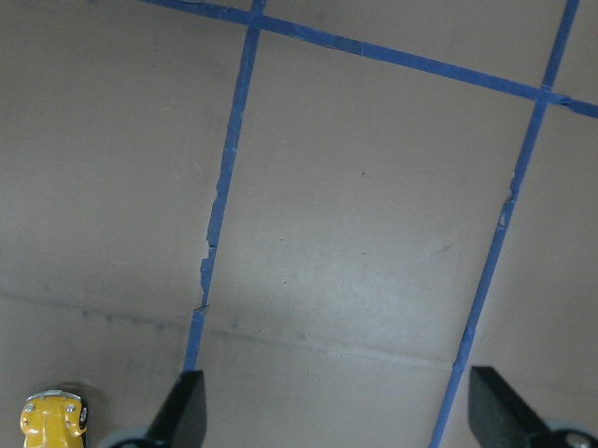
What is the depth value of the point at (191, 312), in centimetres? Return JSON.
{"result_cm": 36.6}
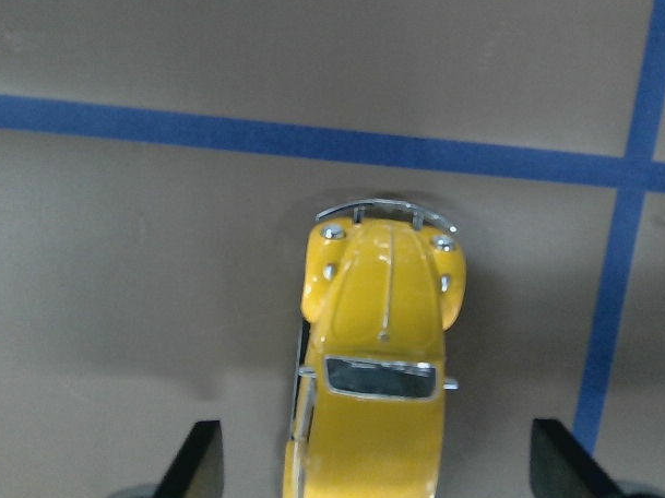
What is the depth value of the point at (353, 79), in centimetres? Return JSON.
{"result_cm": 15.9}
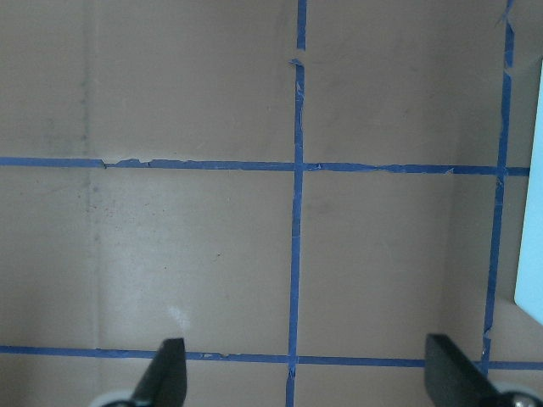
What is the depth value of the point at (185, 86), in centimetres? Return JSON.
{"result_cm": 45.8}
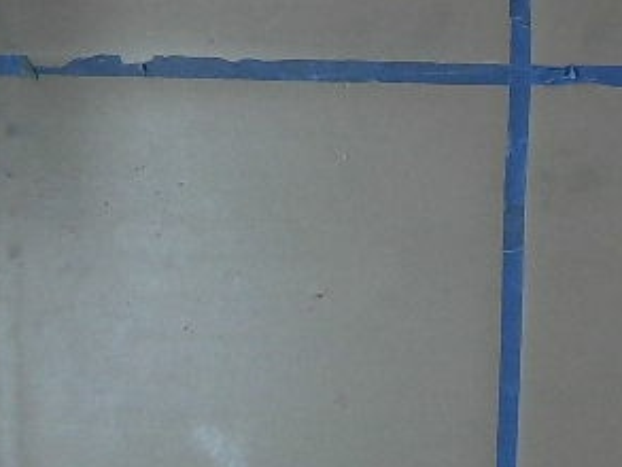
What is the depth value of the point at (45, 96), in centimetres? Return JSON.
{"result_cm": 49.3}
